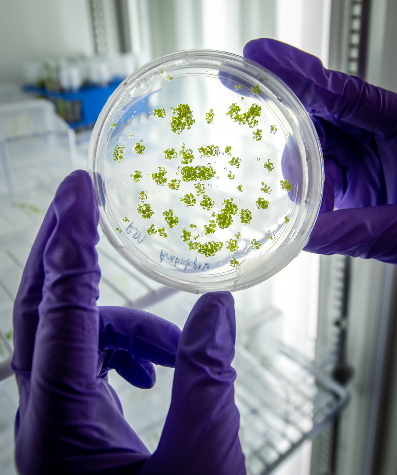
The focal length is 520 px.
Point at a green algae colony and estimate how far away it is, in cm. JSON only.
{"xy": [181, 118], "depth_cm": 19.0}
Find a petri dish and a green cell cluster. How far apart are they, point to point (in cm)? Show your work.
Petri dish: pixel (206, 171), depth: about 19.2 cm
Green cell cluster: pixel (245, 115), depth: about 19.5 cm
Offset in the image plane: about 2.6 cm
Depth offset = 19.5 - 19.2 = 0.3 cm
Straight-line distance = sqrt(offset in the image plane^2 + depth offset^2) = sqrt(2.6^2 + 0.3^2) = 2.6 cm
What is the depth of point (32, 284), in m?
0.18
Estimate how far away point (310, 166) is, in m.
0.19
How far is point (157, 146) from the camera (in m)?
0.20
